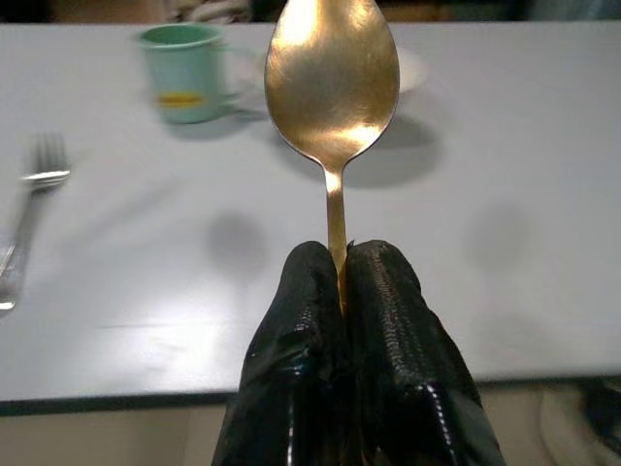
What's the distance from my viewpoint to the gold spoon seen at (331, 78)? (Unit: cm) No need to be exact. 12 cm.
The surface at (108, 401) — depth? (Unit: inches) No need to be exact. I'd estimate 7 in.
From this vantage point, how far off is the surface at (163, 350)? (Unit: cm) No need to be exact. Estimated at 21 cm.
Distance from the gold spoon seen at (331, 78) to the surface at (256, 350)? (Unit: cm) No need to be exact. Roughly 9 cm.
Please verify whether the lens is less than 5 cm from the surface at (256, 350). no
